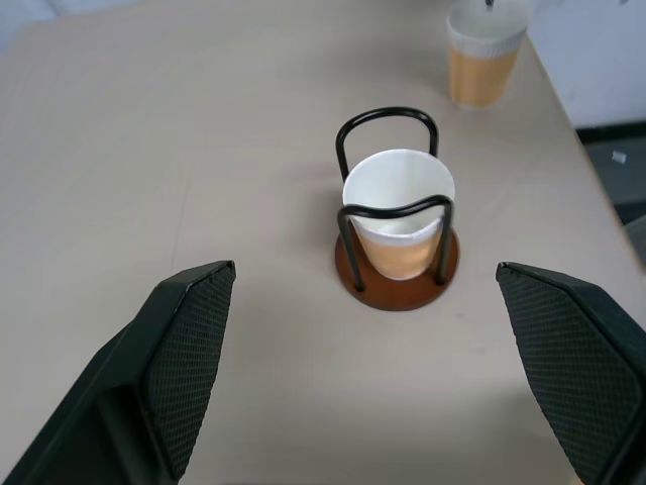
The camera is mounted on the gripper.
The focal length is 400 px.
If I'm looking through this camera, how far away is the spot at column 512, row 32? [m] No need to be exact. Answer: That's 0.34 m.
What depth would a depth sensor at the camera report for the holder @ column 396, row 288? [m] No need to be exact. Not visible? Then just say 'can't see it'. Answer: 0.32 m, roughly.
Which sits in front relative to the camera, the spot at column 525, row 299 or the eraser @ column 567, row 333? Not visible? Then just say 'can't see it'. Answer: can't see it
